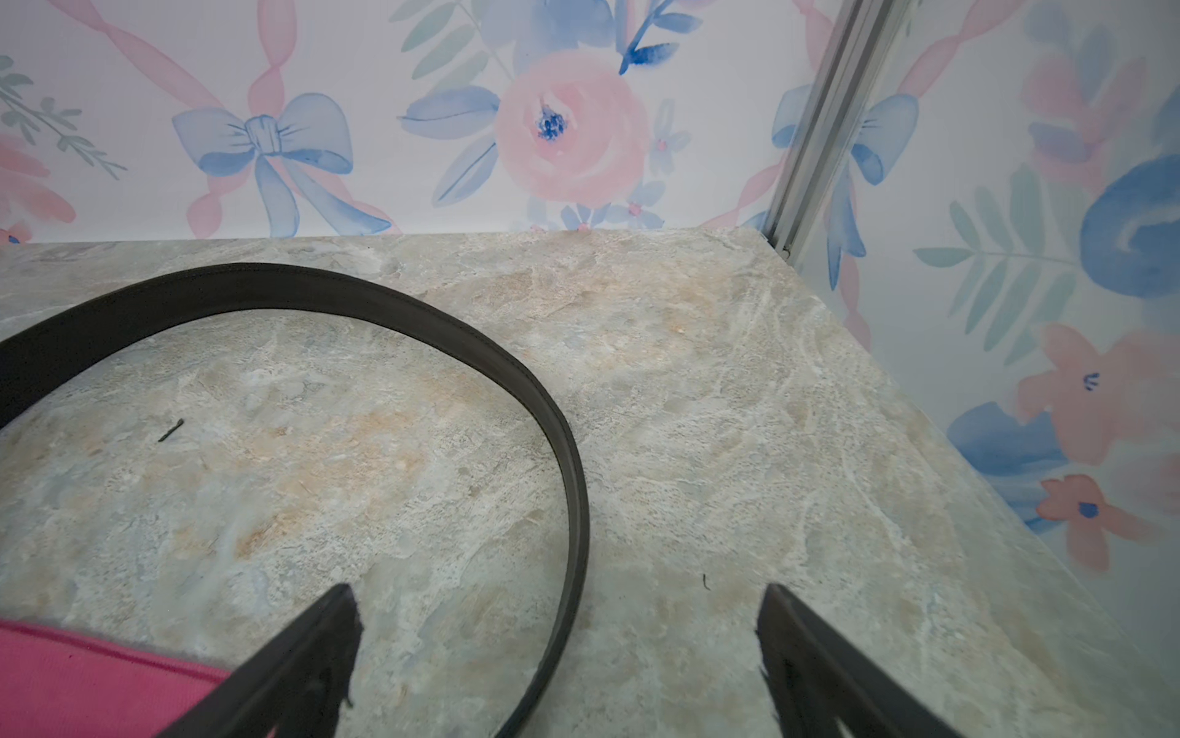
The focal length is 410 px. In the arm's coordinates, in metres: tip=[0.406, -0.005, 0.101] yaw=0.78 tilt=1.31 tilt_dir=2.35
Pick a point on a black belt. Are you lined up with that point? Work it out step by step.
Black belt: pixel (83, 334)
Spot straight below the gripper: (558, 710)
Gap right in the image ≈ -0.310 m
Gap up in the image ≈ 0.172 m
Image right, in the arm's axes = (cos(yaw), sin(yaw)) = (cos(0.78), sin(0.78)) = (0.711, 0.703)
Image up, in the arm's axes = (-sin(yaw), cos(yaw)) = (-0.703, 0.711)
Move = gap right × image right + gap up × image up = -0.310 × (0.711, 0.703) + 0.172 × (-0.703, 0.711) = (-0.341, -0.096) m
Goal = tip + move = (0.406, -0.005) + (-0.341, -0.096) = (0.065, -0.101) m
Length of the move = √((-0.341)² + (-0.096)²) = 0.354 m
Lined up (within 0.02 m)? 0.354 ≥ 0.02, so no
